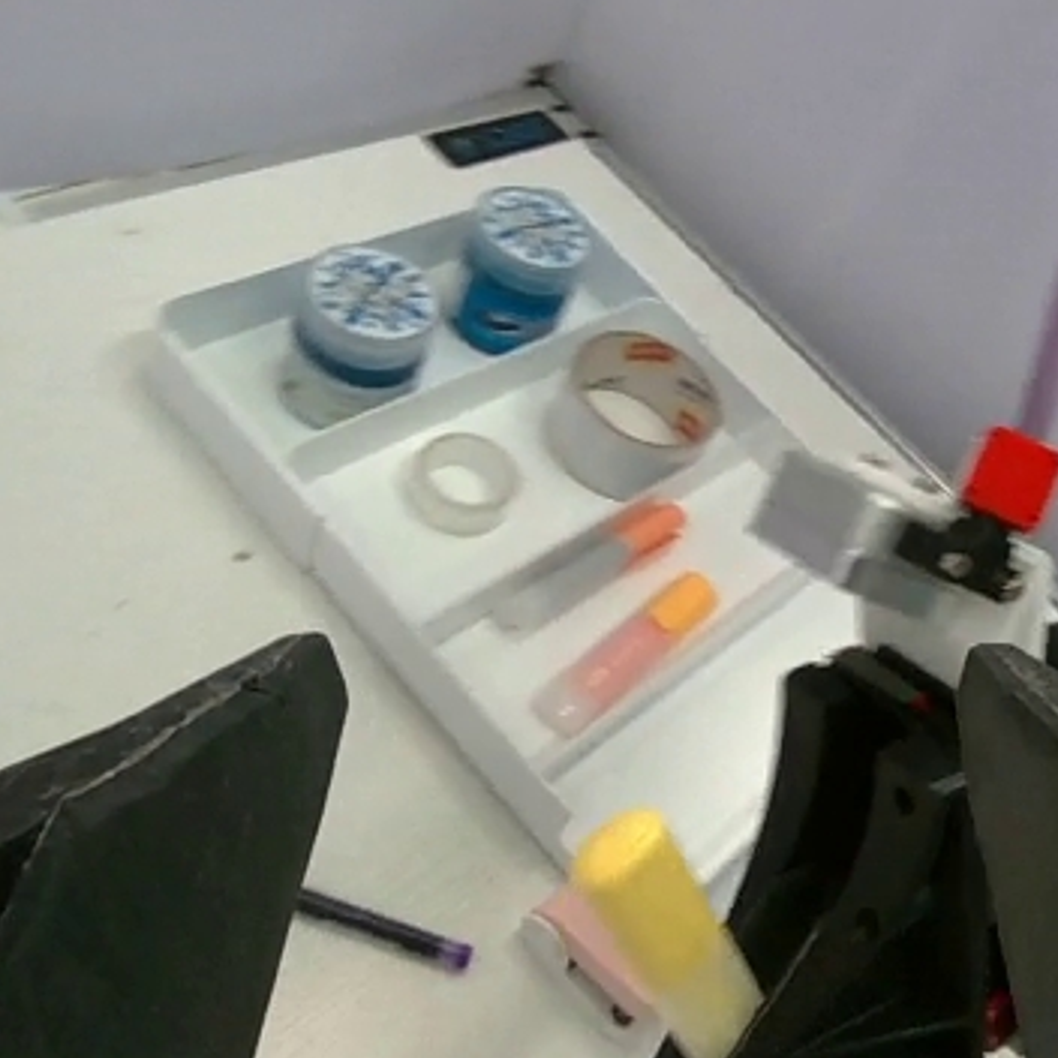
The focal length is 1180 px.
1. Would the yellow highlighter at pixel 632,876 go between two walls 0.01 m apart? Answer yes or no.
No.
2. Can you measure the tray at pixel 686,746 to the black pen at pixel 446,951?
Approx. 0.152 m.
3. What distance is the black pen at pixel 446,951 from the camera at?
Approx. 0.456 m.
